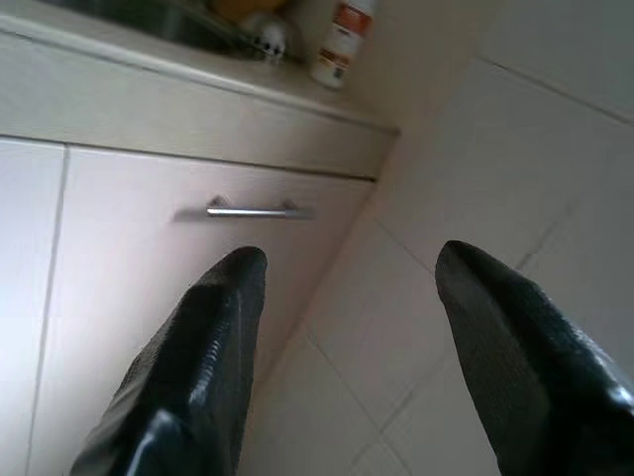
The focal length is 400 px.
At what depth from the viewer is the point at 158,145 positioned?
375mm

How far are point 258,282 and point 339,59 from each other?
0.565 metres

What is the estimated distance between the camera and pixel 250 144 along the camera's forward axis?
43.7 cm

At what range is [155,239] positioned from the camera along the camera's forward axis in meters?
0.446

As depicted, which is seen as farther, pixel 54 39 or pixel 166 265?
pixel 166 265

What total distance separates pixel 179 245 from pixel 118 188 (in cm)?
11.0

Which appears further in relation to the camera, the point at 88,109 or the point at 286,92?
the point at 286,92

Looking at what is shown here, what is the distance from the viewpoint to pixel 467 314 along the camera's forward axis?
8.6 centimetres

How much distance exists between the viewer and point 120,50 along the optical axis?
11.98 inches

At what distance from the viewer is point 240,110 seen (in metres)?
0.401

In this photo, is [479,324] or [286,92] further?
[286,92]

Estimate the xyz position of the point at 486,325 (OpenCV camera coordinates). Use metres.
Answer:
(0.032, 0.017, 0.074)

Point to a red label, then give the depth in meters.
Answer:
(352, 18), 0.566 meters

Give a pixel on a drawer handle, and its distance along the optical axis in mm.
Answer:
(253, 209), 488 mm

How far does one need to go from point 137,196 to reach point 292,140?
18.2 centimetres

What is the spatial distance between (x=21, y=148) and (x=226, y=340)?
339 mm

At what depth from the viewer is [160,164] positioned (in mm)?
391

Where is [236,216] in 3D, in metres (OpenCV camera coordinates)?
(-0.098, -0.020, 0.488)

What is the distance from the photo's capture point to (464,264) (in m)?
0.088
